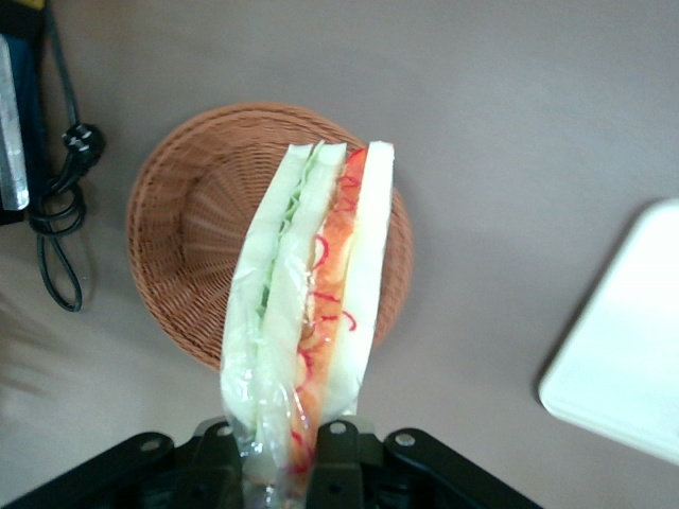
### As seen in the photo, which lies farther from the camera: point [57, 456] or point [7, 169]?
Point [57, 456].

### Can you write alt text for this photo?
A black gripper holds a plastic-wrapped sandwich over a round brown wicker basket on a grey surface.

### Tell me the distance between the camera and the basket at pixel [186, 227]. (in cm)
45.8 cm.

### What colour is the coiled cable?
Black

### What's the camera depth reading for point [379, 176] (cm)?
16.4 cm.

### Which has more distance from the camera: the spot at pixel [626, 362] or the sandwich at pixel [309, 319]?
The spot at pixel [626, 362].

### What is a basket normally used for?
It is used for holding or carrying things such as food.

